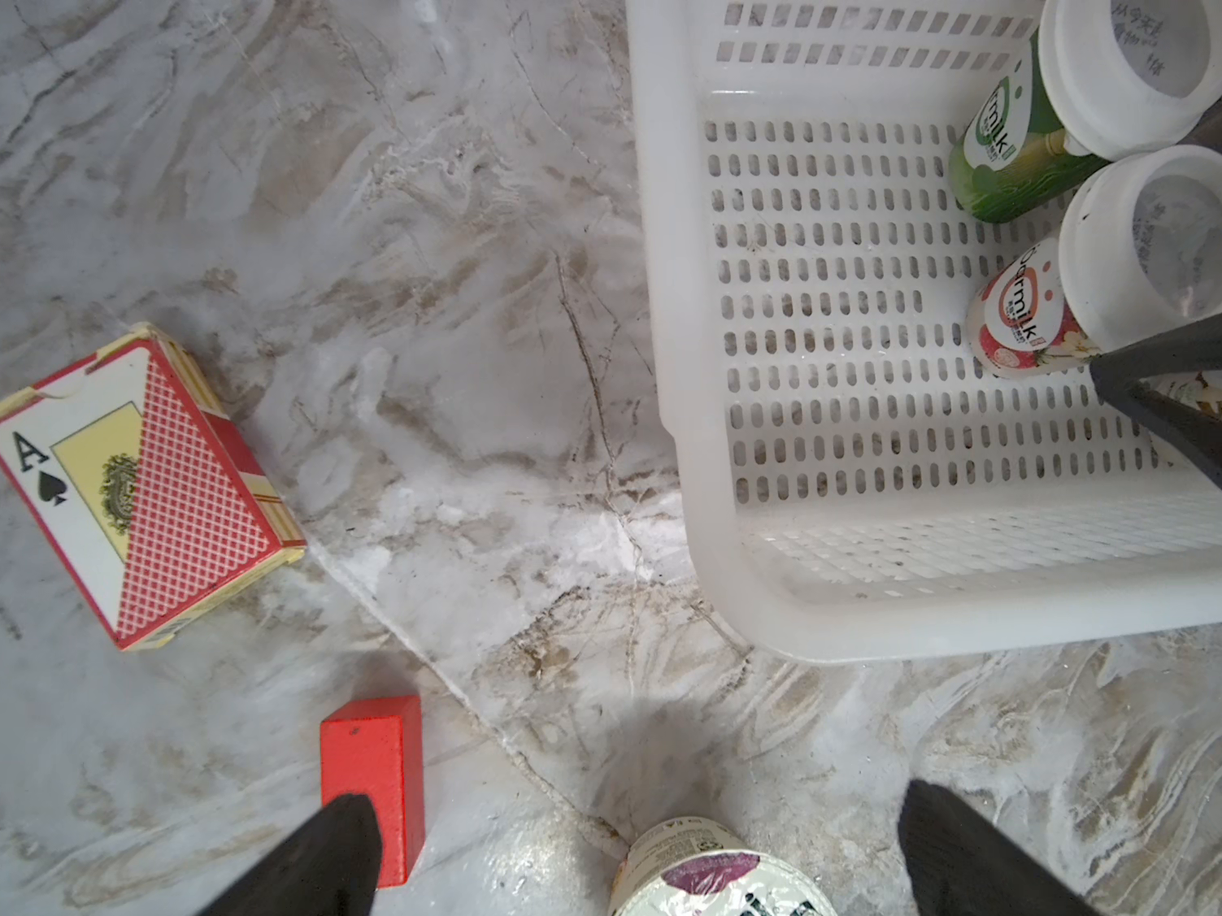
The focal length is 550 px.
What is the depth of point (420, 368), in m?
0.23
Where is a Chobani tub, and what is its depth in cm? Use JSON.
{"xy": [717, 909], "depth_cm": 18.3}
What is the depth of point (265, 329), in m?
0.23
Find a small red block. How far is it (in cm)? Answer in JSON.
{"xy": [370, 736], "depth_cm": 19.5}
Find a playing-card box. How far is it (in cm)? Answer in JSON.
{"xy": [126, 458], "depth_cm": 19.7}
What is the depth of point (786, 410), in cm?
24.8
